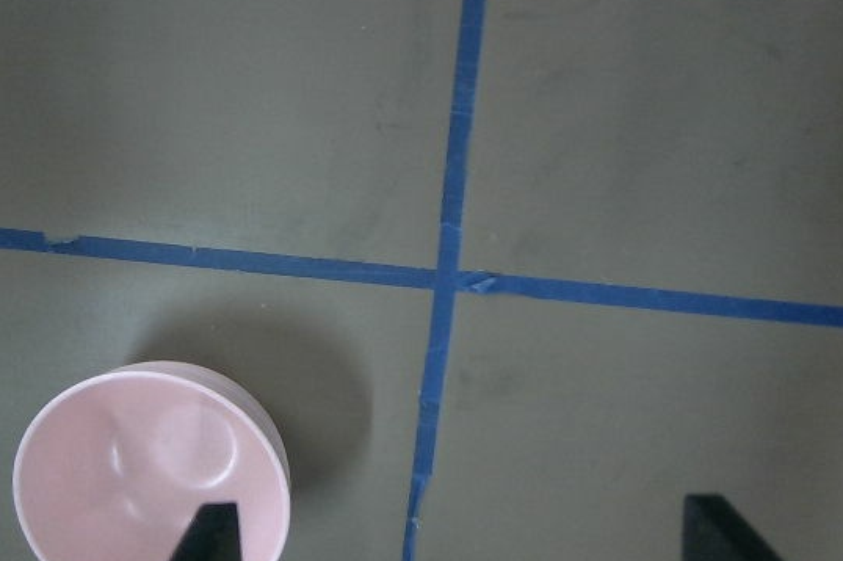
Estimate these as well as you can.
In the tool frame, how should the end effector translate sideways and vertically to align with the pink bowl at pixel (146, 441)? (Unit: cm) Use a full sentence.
To line the gripper up with the pink bowl at pixel (146, 441) in its own frame, it should move 13.9cm to the left and 5.4cm down.
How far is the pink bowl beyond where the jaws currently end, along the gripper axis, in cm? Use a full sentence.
The approach-axis offset between the TCP and the pink bowl is 18.9cm.
